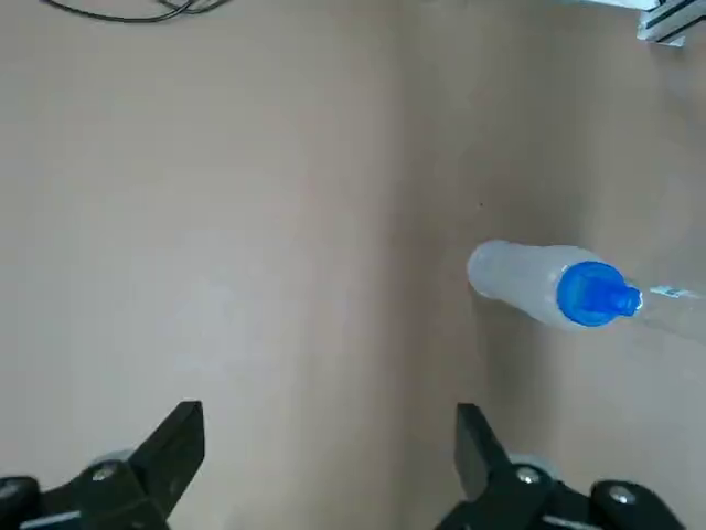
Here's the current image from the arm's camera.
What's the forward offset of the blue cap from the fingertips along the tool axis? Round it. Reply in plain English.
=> Looking down the gripper's axis, the fingertips are behind the blue cap by 24 cm.
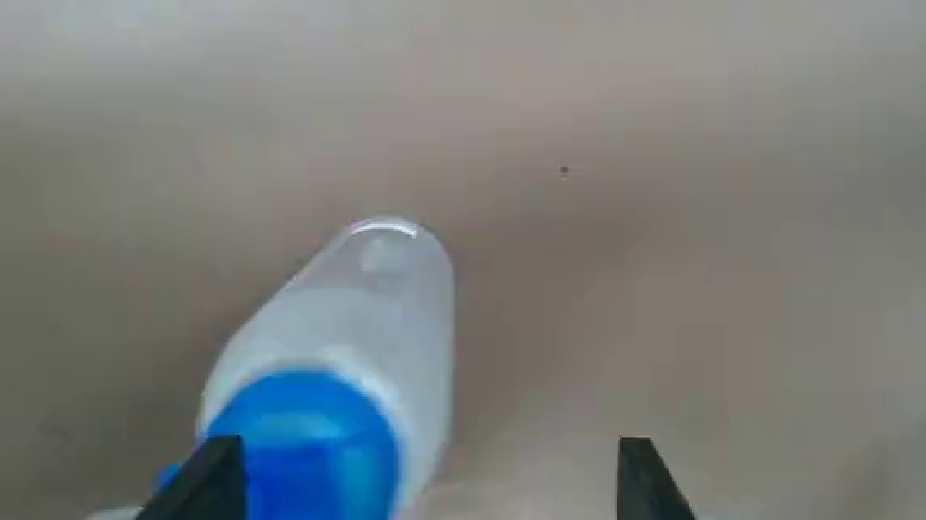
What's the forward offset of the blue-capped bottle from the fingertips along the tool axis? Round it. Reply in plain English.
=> Looking down the gripper's axis, the fingertips are behind the blue-capped bottle by 3 cm.
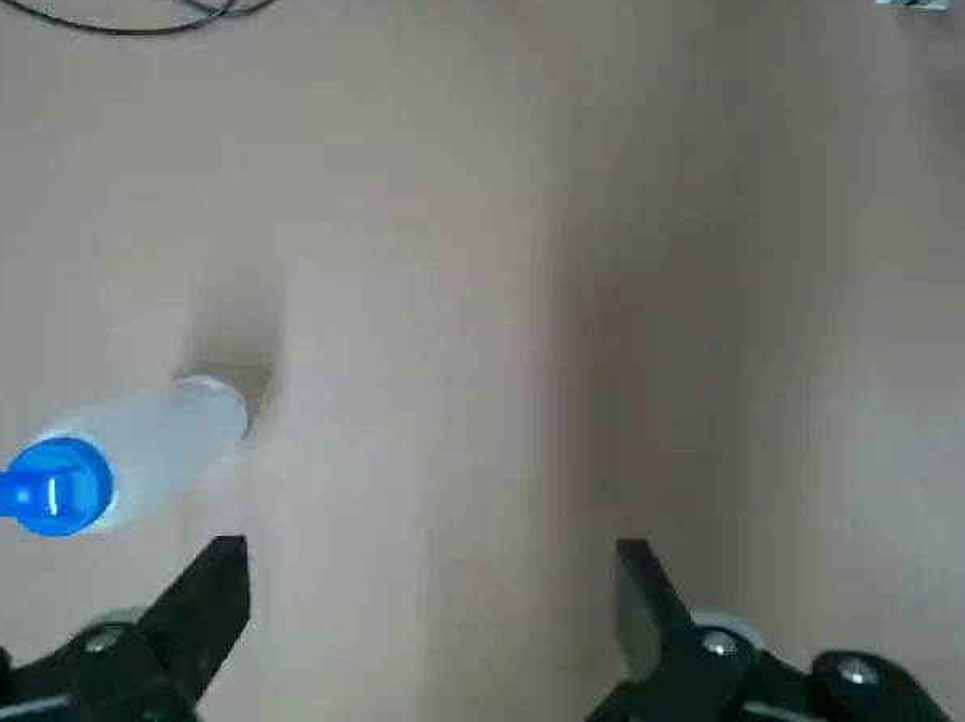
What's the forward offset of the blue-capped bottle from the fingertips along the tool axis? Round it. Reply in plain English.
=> Looking down the gripper's axis, the fingertips are behind the blue-capped bottle by 26 cm.
